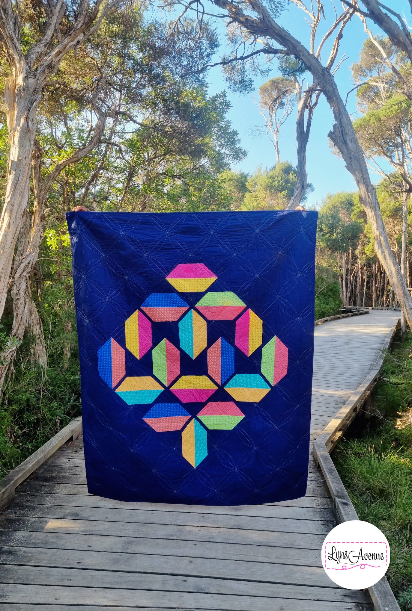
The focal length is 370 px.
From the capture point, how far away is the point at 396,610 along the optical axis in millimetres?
1220

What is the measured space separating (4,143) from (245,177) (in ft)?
56.6

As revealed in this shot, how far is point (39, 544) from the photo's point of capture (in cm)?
153

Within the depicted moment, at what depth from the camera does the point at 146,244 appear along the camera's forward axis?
5.46 ft

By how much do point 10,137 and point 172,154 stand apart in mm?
3512

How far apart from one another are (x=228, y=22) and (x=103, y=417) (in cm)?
561

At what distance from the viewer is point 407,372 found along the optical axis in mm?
4645

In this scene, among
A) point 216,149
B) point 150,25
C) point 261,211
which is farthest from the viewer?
point 216,149

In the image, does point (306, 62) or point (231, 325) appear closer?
point (231, 325)

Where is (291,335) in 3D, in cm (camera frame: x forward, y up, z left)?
(167, -13, -38)

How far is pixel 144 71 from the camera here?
452 cm

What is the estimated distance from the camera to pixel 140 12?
4461 millimetres

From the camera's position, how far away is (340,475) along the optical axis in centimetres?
284

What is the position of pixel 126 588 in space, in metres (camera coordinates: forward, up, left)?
(1.33, -1.01, 0.29)

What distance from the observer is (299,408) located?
1.69 metres

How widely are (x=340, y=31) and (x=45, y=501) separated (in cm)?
672

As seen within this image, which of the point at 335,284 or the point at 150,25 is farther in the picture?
the point at 335,284

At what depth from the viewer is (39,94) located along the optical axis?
2301mm

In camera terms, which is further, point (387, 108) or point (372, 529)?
point (387, 108)

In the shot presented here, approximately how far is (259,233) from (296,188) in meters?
4.86

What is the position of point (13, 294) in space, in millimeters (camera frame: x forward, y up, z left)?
(2699, 82, 1404)

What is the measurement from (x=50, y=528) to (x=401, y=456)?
111 inches

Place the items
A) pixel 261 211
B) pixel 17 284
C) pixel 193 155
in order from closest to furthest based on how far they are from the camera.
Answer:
pixel 261 211
pixel 17 284
pixel 193 155
